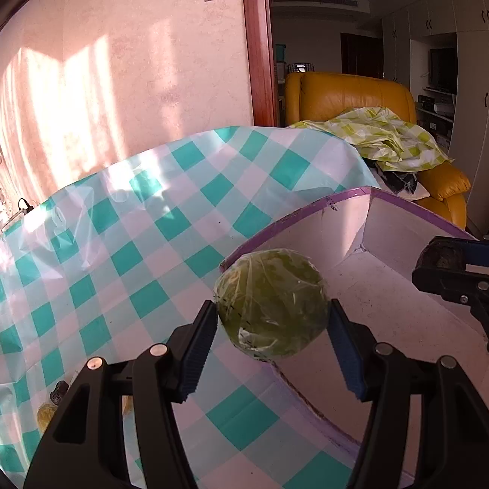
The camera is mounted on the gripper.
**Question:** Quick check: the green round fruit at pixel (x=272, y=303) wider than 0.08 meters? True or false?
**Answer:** false

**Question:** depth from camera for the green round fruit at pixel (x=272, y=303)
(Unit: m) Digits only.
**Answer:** 0.095

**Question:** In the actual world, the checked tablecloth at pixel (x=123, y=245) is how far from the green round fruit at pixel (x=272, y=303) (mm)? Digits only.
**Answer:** 400

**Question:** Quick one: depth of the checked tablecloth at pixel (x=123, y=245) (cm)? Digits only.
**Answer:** 37.7

